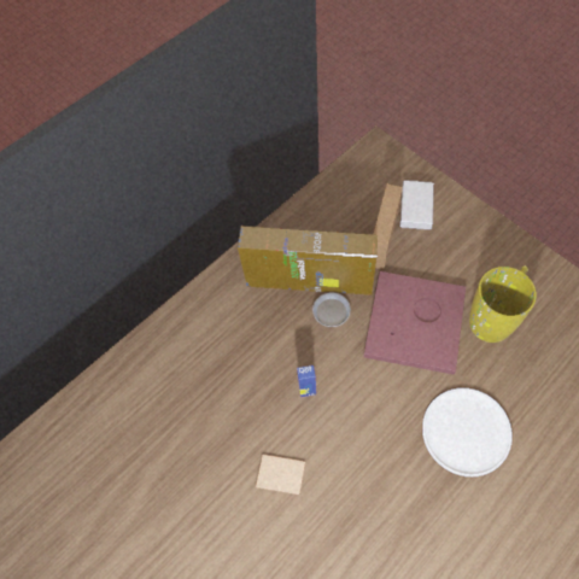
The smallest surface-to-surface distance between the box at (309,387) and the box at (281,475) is 100 mm.
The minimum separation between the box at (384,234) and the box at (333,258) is 15 mm.
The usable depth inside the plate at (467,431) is 9 mm.
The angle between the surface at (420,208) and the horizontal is 0 deg.
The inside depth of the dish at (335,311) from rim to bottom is 9 mm.
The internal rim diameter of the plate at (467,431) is 131 mm.
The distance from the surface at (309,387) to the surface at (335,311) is 157 mm.
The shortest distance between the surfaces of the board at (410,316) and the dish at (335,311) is 35 mm.
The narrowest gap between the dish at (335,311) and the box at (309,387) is 98 mm.
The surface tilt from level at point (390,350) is 0 deg.
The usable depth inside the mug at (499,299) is 109 mm.
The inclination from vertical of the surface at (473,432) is 90 deg.
